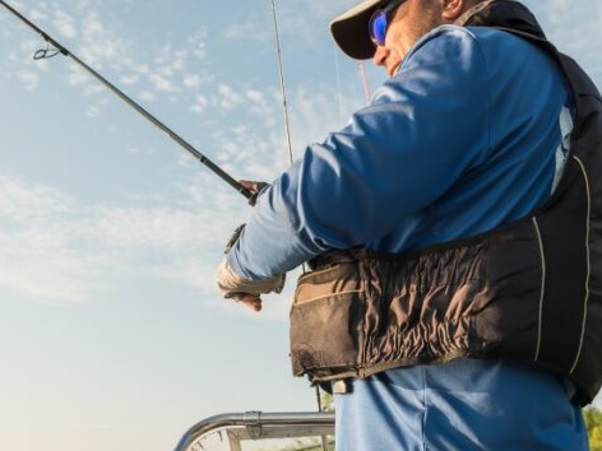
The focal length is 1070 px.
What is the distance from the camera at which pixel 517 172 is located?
1.83 metres

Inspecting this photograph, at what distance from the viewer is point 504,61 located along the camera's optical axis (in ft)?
5.99

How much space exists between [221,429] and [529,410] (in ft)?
5.85

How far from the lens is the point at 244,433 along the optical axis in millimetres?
3419

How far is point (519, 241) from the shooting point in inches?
70.6

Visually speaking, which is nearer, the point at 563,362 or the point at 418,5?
the point at 563,362

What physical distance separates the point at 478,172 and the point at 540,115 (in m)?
0.15

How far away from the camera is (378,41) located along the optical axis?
225cm

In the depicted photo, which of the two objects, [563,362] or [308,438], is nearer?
[563,362]

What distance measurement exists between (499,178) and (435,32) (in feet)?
0.93

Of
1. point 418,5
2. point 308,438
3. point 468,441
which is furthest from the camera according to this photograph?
point 308,438

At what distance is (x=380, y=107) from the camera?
178 cm

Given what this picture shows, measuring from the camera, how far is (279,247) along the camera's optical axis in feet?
6.27

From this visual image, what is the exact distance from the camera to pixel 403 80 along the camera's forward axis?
1.80 m

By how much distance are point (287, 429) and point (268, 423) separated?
7 cm

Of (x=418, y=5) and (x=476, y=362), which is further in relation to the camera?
(x=418, y=5)

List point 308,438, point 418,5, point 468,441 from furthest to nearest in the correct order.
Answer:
1. point 308,438
2. point 418,5
3. point 468,441

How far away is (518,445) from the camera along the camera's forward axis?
5.73 ft

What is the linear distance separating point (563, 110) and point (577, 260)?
27cm

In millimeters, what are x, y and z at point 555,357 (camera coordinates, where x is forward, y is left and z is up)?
(1798, -425, -221)

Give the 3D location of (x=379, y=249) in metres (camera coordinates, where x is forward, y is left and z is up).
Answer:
(1.92, -0.14, -0.04)

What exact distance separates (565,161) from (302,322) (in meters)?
0.57

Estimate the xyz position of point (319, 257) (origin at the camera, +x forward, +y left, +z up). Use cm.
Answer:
(204, -4, -6)
